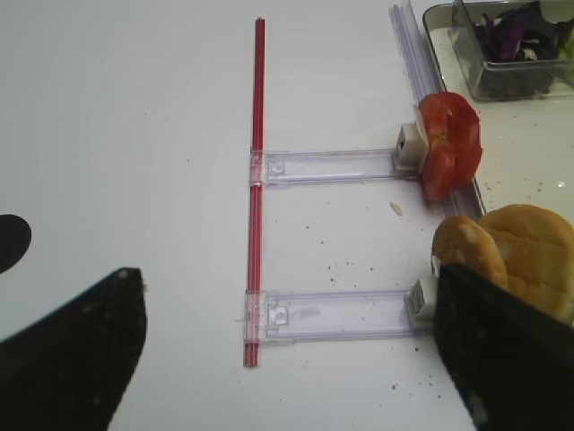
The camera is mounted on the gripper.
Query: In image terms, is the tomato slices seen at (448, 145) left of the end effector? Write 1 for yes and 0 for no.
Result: 0
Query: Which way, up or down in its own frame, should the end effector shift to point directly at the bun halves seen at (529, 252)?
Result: down
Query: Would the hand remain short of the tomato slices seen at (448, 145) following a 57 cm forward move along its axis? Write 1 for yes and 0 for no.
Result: 0
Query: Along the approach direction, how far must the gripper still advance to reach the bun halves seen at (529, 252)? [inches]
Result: 5.2 in
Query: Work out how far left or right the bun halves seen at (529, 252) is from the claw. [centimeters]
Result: right 14.5 cm
